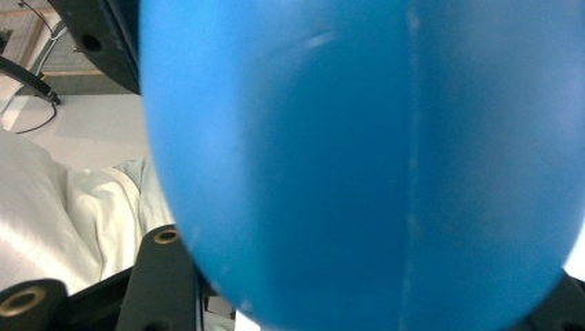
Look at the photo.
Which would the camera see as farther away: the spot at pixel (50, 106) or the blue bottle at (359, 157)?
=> The spot at pixel (50, 106).
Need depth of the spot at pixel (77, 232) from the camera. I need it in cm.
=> 37.0 centimeters.
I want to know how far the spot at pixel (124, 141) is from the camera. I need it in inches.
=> 45.2 inches.
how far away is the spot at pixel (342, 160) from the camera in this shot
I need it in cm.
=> 4.8 centimeters.
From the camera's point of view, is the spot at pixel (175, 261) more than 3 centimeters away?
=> Yep.
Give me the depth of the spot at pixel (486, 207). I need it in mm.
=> 51 millimeters.
